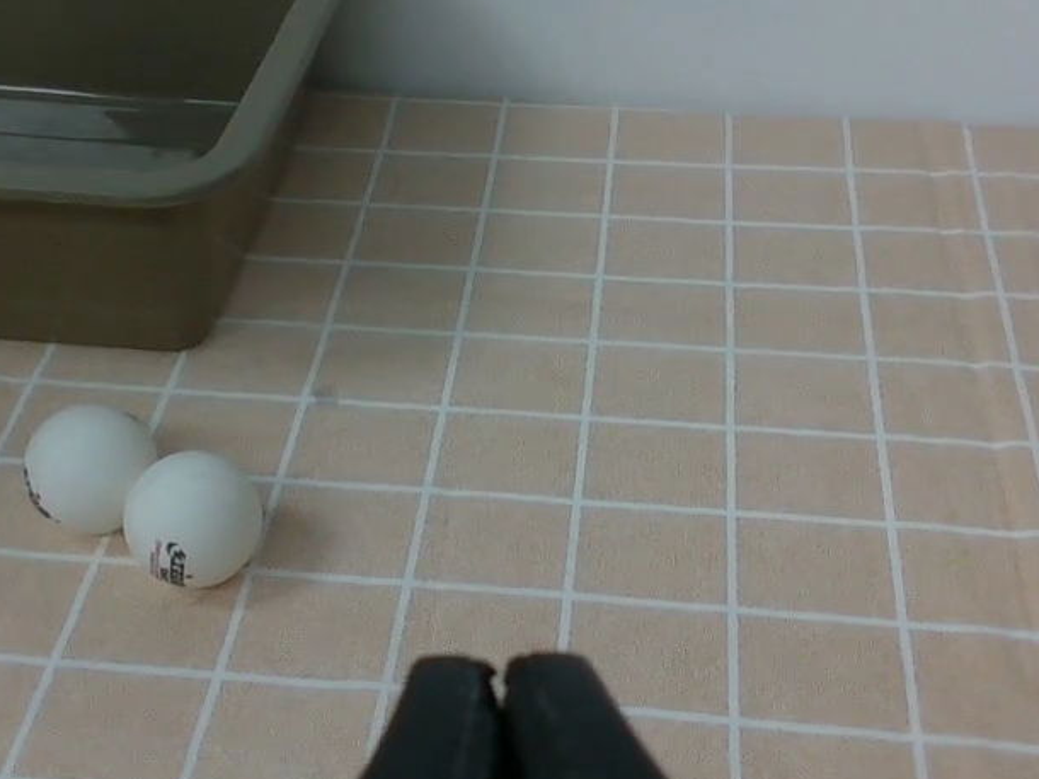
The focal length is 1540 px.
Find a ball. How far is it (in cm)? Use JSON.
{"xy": [191, 522], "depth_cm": 44.1}
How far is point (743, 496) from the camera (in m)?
0.482
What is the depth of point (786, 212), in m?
0.599
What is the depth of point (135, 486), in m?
0.453
